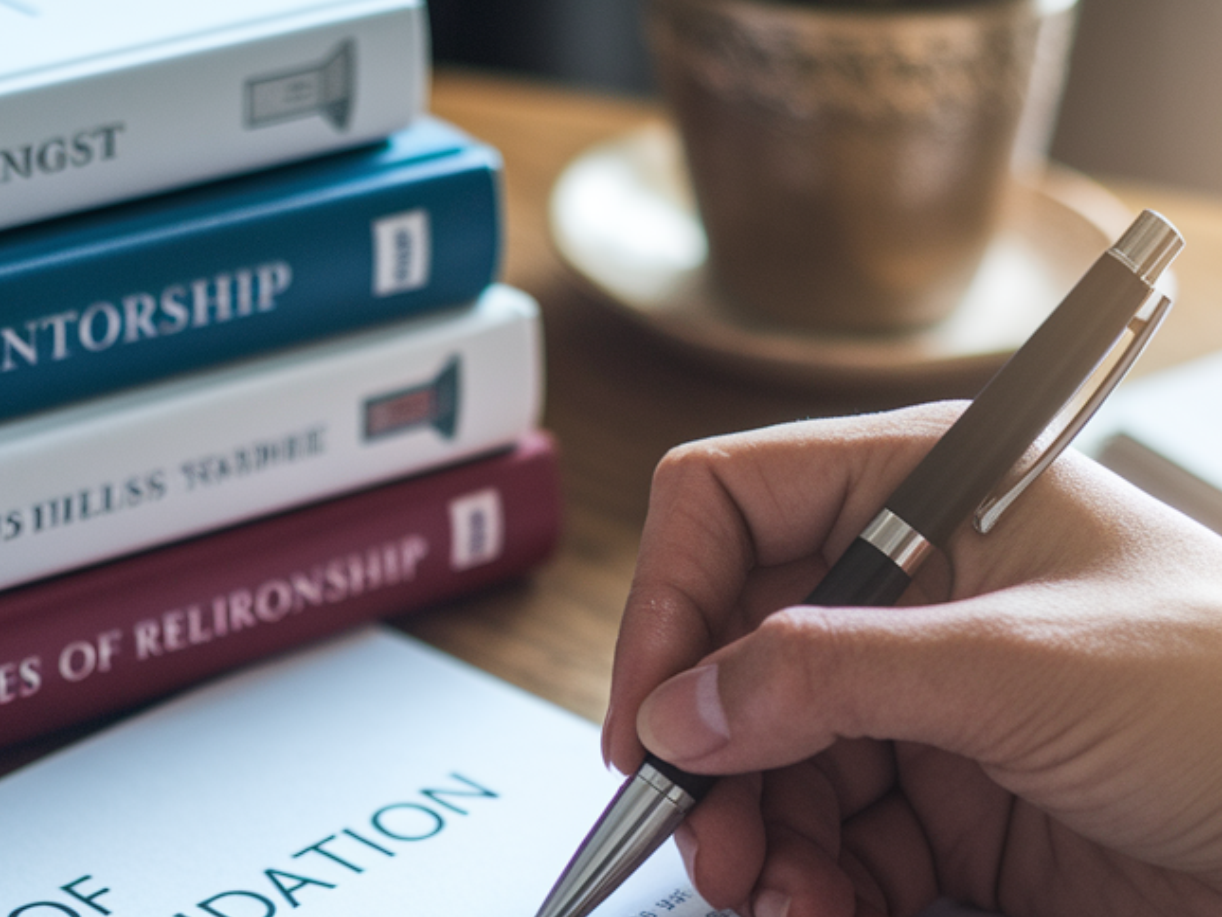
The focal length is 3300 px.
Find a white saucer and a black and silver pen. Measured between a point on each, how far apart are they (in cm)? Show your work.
White saucer: pixel (684, 307), depth ≈ 65.2 cm
Black and silver pen: pixel (921, 525), depth ≈ 48.0 cm
Difference across the image ≈ 5.7 cm
Depth difference = 65.2 - 48.0 = 17.2 cm
Distance = sqrt(difference across the image^2 + depth difference^2) = sqrt(5.7^2 + 17.2^2) = 18.1 cm
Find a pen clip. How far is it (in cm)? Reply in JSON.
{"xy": [1078, 406], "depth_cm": 48.5}
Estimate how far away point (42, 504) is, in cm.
52.2
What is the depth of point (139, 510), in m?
0.534
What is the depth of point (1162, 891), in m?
0.483
